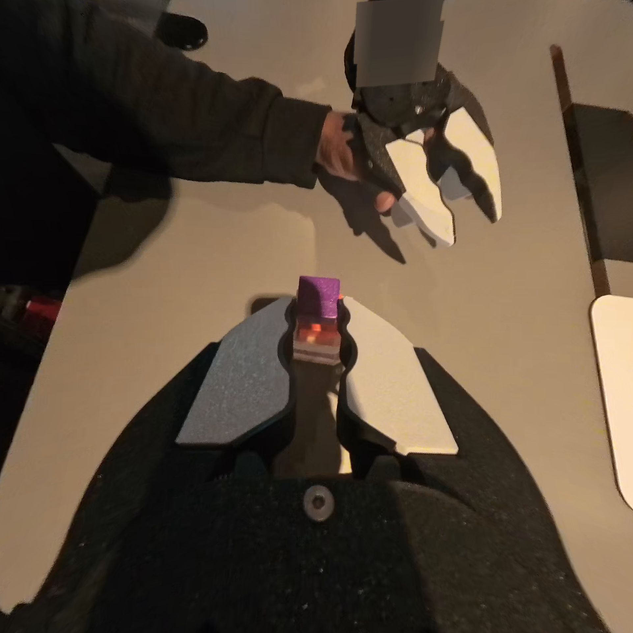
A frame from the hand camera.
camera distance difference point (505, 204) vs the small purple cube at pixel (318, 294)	8.2 in
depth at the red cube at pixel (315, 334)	5.7 in
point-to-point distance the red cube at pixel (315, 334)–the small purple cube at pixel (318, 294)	1.0 in
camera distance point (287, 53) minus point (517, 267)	2.3 in
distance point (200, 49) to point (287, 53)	4.7 in
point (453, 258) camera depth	12.3 in
